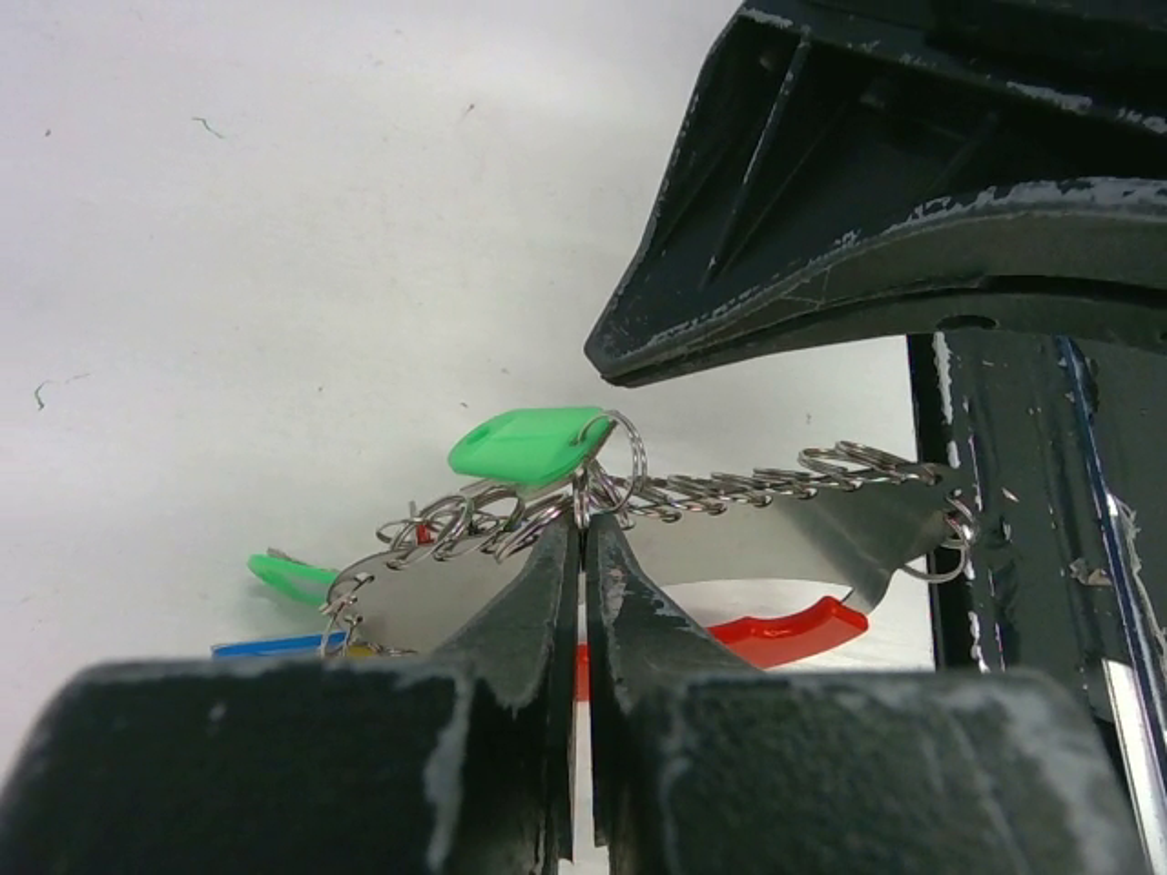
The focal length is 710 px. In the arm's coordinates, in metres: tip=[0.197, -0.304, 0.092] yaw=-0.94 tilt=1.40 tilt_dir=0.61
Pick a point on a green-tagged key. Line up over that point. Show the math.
Green-tagged key: at (527, 443)
Going straight down, the gripper lands at: (556, 628)
Gap right in the picture ≈ -0.012 m
Gap up in the picture ≈ 0.015 m
Picture right, in the arm's axes = (cos(yaw), sin(yaw)) = (cos(-0.94), sin(-0.94)) = (0.590, -0.808)
Picture up, in the arm's axes = (-sin(yaw), cos(yaw)) = (0.808, 0.590)
Move = gap right · picture right + gap up · picture up = -0.012 · (0.590, -0.808) + 0.015 · (0.808, 0.590) = (0.005, 0.019) m
Goal = tip + move = (0.197, -0.304) + (0.005, 0.019) = (0.202, -0.285) m
Distance to move = √(0.005² + 0.019²) = 0.01965 m
Lined up to begin with (within 0.02 m)? 0.01965 < 0.02, so yes
